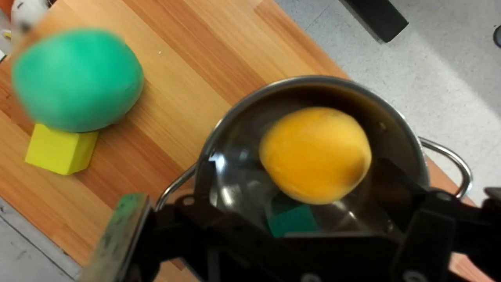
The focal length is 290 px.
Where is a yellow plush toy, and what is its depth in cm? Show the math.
Location: (315, 154)
Edges: (277, 185), (357, 122)
Size in pixels = √((357 − 277)² + (185 − 122)²) = 102 px
True size ≈ 6.1 cm
Distance from the camera = focal length × true size ÷ size in pixels = 290 × 6.1 ÷ 102 = 17.3 cm
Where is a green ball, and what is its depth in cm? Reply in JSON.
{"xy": [78, 80], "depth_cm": 15.7}
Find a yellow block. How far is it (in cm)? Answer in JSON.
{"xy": [58, 151], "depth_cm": 18.8}
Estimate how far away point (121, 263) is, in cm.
8.3
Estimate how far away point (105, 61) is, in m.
0.16
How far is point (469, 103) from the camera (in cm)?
81.2
